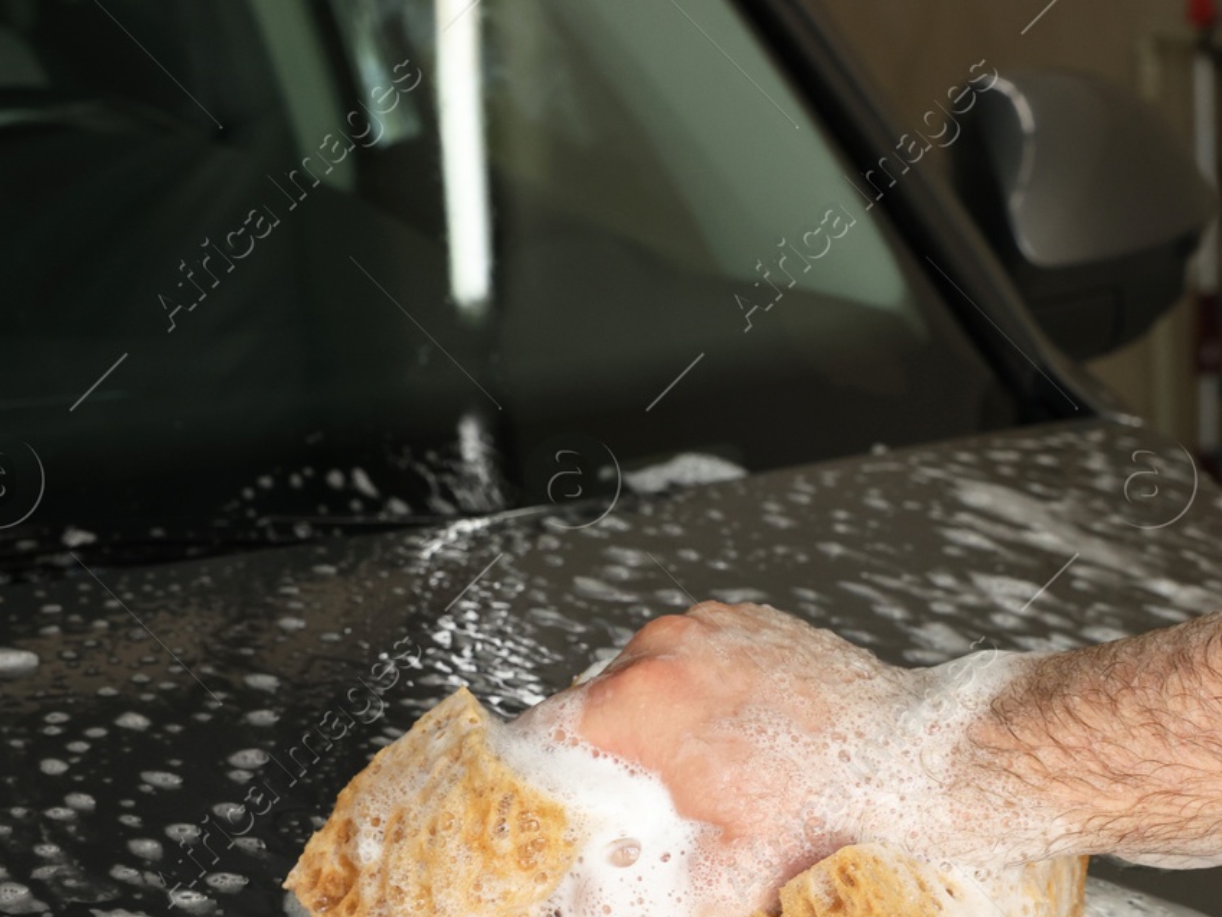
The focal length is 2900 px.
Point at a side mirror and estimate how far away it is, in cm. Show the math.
Pixel: (1082, 204)
Endpoints: (1016, 74), (1147, 328)
Span in the image = √((1147 - 1016)² + (328 - 74)²) = 286 px
Actual span ≈ 12.8 cm
Distance from the camera = focal length × actual span / span in the image = 2900 × 12.8 / 286 = 129.8 cm
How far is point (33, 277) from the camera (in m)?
1.066
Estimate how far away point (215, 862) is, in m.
0.898
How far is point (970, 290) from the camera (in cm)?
123.7
